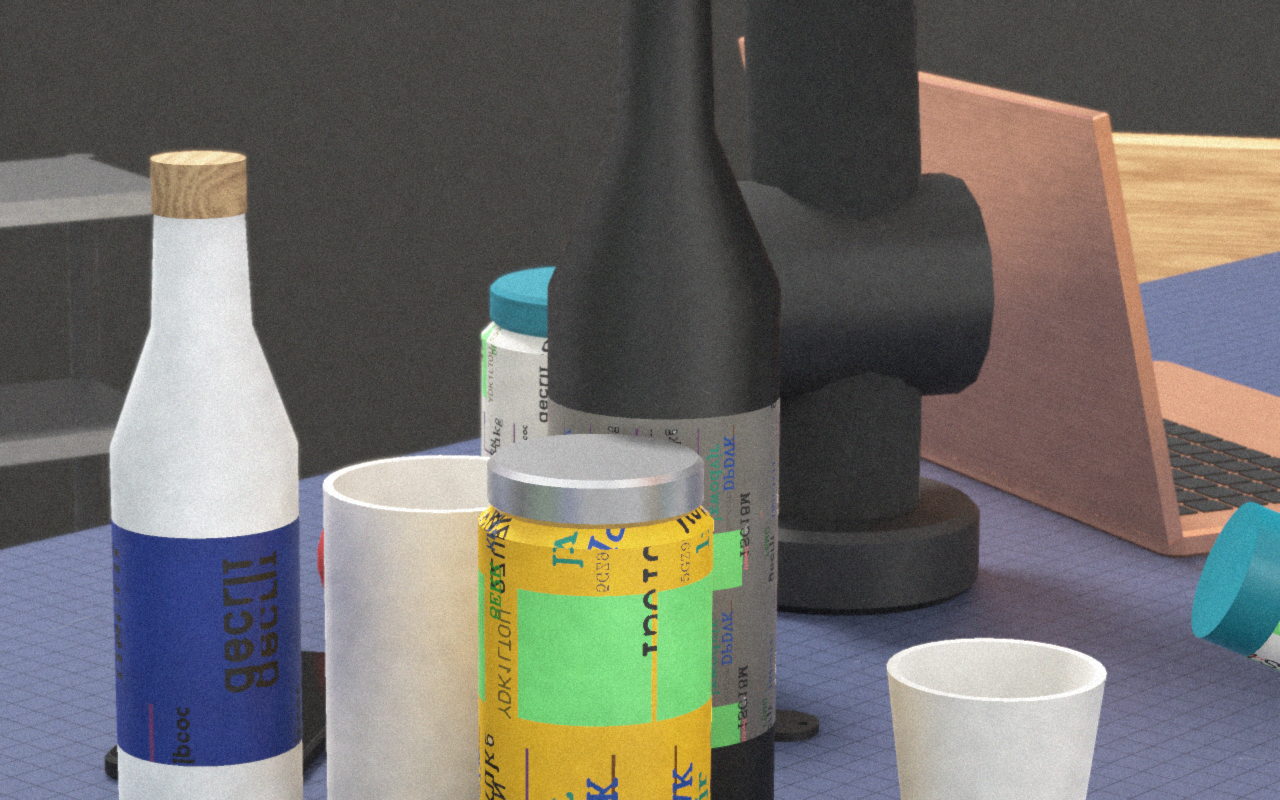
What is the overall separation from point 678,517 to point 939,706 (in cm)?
9.7

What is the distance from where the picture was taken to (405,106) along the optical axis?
14.852 ft

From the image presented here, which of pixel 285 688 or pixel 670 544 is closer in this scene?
pixel 670 544

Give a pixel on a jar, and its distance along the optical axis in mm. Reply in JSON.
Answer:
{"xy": [595, 621], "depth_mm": 1075}

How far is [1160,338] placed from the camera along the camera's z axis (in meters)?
2.034

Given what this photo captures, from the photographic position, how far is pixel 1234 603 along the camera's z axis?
40.85 inches

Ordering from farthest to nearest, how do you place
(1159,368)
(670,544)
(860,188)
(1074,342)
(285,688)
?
(1159,368) → (1074,342) → (860,188) → (285,688) → (670,544)

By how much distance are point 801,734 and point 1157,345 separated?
0.766 meters

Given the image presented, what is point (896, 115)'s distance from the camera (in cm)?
146.2

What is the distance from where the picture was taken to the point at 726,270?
1135 mm

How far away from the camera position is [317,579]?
4.969 feet

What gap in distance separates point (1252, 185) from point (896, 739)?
5.236 feet

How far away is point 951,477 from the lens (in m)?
1.701

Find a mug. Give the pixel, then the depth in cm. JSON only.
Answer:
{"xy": [403, 628], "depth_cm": 118.2}

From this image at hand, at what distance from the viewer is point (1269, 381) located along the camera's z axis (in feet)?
6.300

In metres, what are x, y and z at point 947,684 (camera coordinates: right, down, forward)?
(0.097, 0.090, 1.132)

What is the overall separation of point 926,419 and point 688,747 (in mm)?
639

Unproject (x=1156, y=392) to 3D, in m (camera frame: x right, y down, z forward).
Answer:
(0.221, -0.003, 1.531)

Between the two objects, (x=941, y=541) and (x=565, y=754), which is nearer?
(x=565, y=754)
